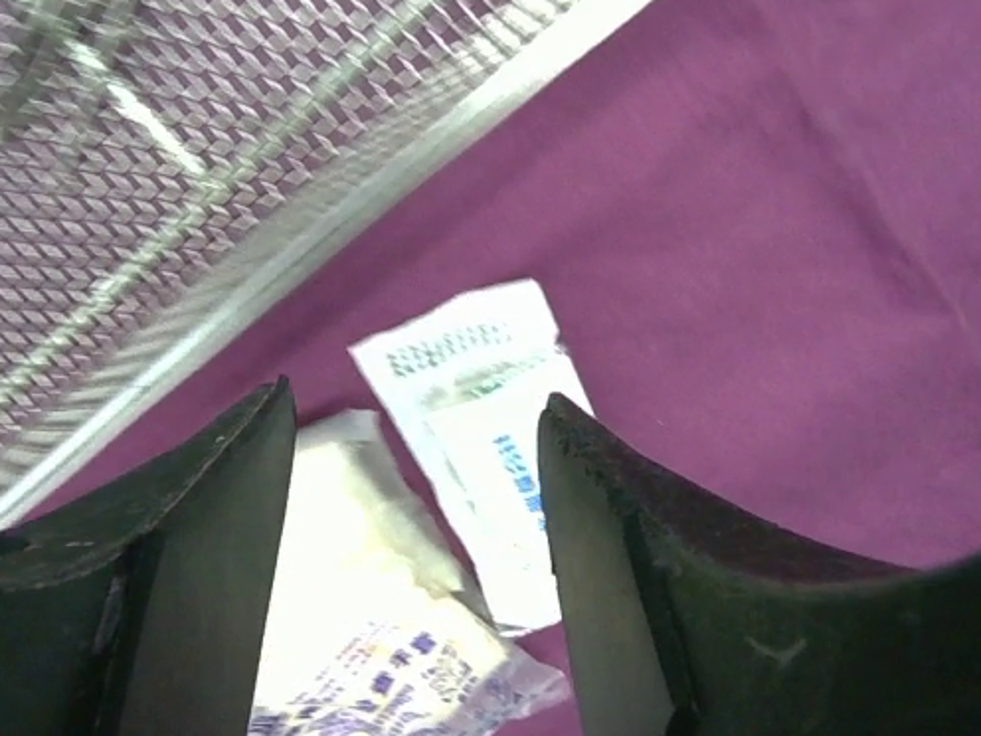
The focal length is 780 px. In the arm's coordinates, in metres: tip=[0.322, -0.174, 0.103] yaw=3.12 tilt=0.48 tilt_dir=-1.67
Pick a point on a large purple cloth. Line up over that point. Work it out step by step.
Large purple cloth: at (784, 208)
Spot straight below the gripper: (404, 259)
Offset right in the image ≈ 0.109 m
Offset up in the image ≈ 0.015 m
Image right, in the arm's axes = (cos(yaw), sin(yaw)) = (cos(3.12), sin(3.12)) = (-1.000, 0.022)
Image up, in the arm's axes = (-sin(yaw), cos(yaw)) = (-0.022, -1.000)
Move = offset right × image right + offset up × image up = 0.109 × (-1.000, 0.022) + 0.015 × (-0.022, -1.000) = (-0.109, -0.013) m
Target = tip + move = (0.322, -0.174) + (-0.109, -0.013) = (0.213, -0.187) m
Length of the move = √((-0.109)² + (-0.013)²) = 0.110 m
Already lined up (within 0.02 m)? 0.110 ≥ 0.02, so no
